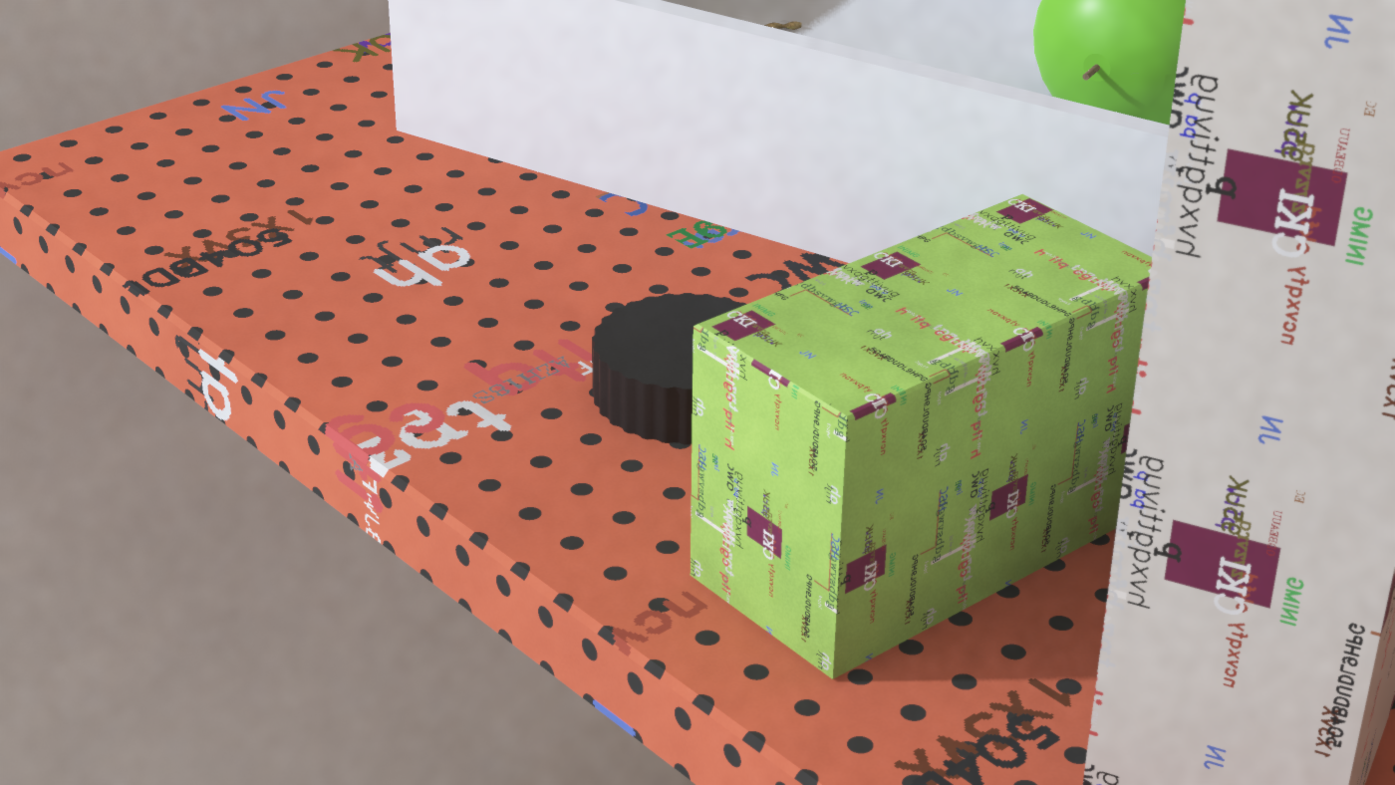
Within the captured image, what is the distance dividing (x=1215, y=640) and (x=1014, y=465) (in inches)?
4.40

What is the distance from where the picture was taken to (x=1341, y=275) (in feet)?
1.474

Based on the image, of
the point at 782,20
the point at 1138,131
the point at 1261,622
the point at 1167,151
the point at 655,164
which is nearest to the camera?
the point at 1167,151

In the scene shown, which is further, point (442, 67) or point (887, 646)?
point (442, 67)

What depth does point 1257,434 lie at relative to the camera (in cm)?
47.4

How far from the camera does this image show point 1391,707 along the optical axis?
1.918 ft

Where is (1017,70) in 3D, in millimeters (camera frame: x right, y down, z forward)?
(129, -130, 921)

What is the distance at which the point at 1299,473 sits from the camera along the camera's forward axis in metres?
0.474

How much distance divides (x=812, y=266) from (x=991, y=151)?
0.081 meters

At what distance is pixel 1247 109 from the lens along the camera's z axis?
0.441 meters

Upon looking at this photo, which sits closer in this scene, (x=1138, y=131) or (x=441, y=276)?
(x=1138, y=131)

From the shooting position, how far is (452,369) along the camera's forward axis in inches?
28.50

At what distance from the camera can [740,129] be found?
0.786m

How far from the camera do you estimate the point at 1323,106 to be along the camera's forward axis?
43.4cm

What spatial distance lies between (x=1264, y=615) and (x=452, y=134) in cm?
44.7

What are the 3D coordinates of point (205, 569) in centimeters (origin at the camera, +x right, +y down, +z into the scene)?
(-24.8, 8.9, 115.3)

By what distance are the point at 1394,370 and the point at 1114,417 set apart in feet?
0.575
